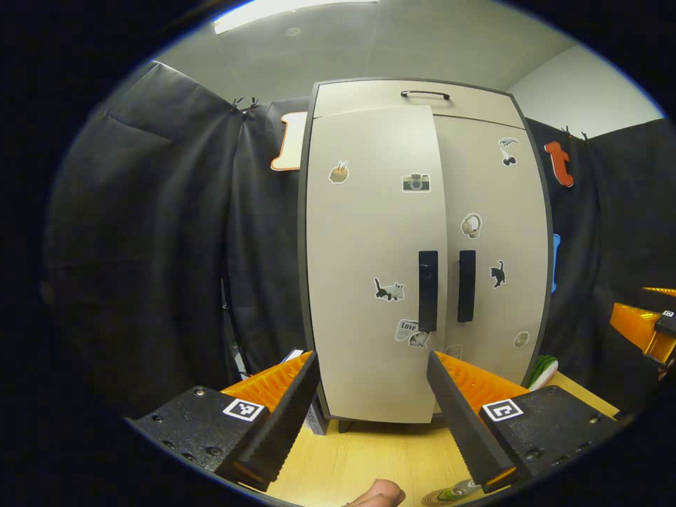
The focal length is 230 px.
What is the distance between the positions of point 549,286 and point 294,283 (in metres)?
0.774

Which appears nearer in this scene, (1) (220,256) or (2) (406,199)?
(2) (406,199)

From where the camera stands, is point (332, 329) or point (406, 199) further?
point (332, 329)

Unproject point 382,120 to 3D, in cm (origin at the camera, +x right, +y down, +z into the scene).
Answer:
(6.7, -26.5, 32.3)

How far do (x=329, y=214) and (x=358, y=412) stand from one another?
18.05 inches

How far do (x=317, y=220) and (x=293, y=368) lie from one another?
0.304 meters

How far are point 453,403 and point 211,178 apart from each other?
2.864 feet

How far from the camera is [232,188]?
76.9 cm

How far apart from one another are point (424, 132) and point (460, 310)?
32.5 centimetres

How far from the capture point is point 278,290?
814mm

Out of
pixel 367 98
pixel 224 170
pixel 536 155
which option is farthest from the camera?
pixel 224 170

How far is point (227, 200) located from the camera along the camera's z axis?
29.78 inches

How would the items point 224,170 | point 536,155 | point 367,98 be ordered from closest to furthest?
1. point 536,155
2. point 367,98
3. point 224,170

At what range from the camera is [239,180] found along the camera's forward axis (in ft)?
2.545

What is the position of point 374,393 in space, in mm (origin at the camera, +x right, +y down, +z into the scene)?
(56, 299, 345)

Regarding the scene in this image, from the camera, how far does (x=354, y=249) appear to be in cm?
35.5

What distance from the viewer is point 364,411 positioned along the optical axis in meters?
0.356

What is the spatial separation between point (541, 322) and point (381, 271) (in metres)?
0.372

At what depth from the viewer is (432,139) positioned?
28.5 centimetres

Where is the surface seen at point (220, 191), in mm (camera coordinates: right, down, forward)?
(-439, -250, 715)

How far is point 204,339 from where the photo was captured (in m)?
0.630

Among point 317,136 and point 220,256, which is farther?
point 220,256

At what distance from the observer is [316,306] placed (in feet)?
1.289
